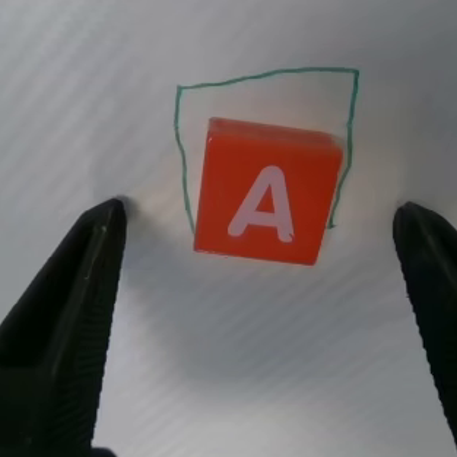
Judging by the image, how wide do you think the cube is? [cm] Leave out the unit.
2.9
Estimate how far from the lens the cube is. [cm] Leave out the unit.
10.5
